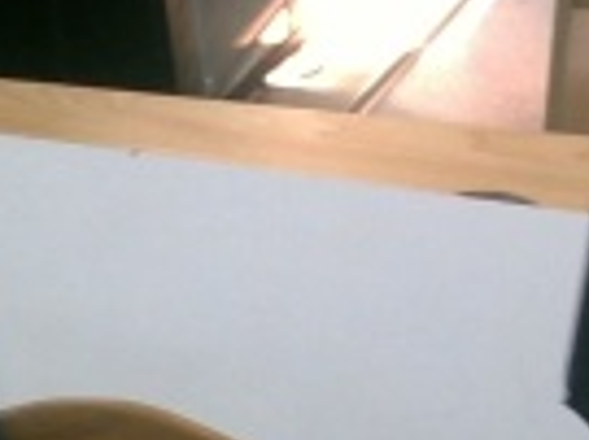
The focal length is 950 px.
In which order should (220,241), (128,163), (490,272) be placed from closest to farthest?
1. (490,272)
2. (220,241)
3. (128,163)

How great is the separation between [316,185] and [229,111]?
126 millimetres

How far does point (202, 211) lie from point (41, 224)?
0.067m

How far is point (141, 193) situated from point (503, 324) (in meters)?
0.165

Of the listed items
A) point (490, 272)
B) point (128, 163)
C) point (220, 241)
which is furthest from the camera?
point (128, 163)

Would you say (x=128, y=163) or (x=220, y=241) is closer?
(x=220, y=241)

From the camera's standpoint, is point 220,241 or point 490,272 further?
point 220,241

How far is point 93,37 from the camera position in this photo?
155.2 cm

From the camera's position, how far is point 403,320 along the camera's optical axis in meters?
0.314

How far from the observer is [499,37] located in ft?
7.545

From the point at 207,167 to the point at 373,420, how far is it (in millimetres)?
173

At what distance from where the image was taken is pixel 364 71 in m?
2.189

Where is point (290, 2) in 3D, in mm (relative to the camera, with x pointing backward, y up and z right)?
(-2251, 503, -18)

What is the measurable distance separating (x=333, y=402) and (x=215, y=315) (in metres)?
0.059

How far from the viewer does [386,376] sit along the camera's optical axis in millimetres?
291

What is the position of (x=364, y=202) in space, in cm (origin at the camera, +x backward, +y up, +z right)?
(-38.0, 0.6, 2.6)

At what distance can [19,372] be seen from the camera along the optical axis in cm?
30.1

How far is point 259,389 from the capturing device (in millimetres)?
288

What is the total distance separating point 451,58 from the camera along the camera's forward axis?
7.250ft

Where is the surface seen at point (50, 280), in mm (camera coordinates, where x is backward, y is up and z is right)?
(-347, -23, -92)

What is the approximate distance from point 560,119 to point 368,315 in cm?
137.0

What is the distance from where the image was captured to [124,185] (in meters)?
0.408
